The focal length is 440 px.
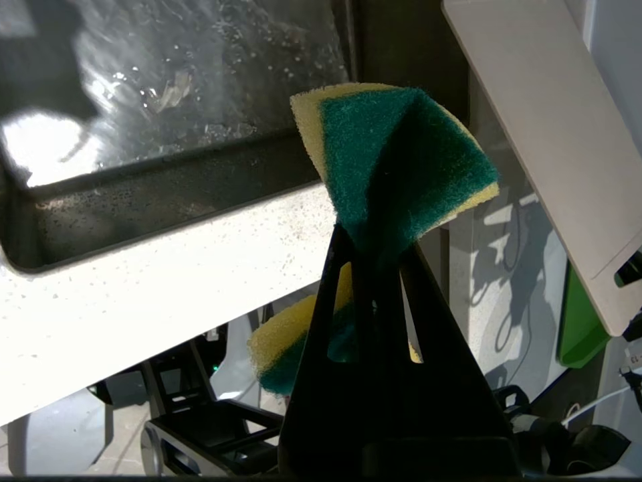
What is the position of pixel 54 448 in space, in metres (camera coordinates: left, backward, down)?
(0.572, -0.937, 0.447)

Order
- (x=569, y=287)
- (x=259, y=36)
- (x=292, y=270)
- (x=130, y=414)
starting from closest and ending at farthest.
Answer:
(x=292, y=270)
(x=259, y=36)
(x=569, y=287)
(x=130, y=414)

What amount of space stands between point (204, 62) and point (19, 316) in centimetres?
36.4

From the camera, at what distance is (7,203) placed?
15.94 inches

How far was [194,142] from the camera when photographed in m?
0.545

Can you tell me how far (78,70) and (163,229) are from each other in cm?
24.5

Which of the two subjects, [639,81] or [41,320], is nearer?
[41,320]

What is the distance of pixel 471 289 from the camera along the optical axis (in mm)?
644

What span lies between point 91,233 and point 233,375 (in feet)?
2.815

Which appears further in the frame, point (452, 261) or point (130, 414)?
point (130, 414)

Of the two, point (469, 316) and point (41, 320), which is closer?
point (41, 320)

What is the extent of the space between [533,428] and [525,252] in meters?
0.267

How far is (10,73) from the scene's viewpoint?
1.440 ft

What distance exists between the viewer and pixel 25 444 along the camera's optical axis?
90.3 centimetres

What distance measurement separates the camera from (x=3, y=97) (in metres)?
0.438

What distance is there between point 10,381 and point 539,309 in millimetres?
766

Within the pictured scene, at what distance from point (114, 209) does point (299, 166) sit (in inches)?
7.48

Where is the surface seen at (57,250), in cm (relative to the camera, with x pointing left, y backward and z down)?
(20.3, -33.8, 0.8)

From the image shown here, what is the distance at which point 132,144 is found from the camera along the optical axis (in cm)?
50.6

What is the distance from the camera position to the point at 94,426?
3.207ft

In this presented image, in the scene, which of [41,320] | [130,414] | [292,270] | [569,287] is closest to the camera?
[41,320]

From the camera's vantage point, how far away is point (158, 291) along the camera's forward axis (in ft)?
1.150

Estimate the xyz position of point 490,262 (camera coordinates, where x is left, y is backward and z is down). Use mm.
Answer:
(-259, -657, 33)
